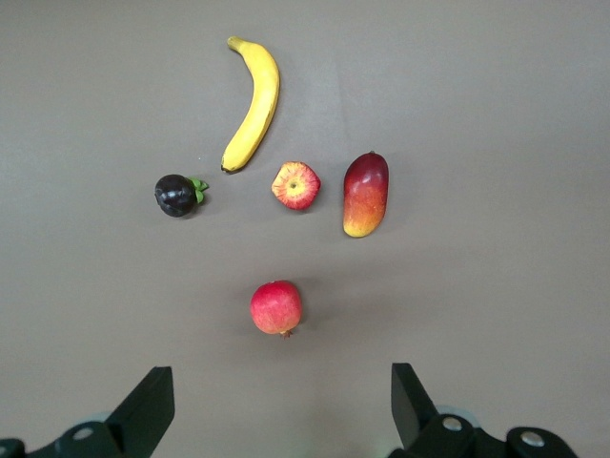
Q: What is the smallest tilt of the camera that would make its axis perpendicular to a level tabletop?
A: 9°
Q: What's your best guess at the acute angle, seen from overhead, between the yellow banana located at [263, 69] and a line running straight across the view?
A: 86°
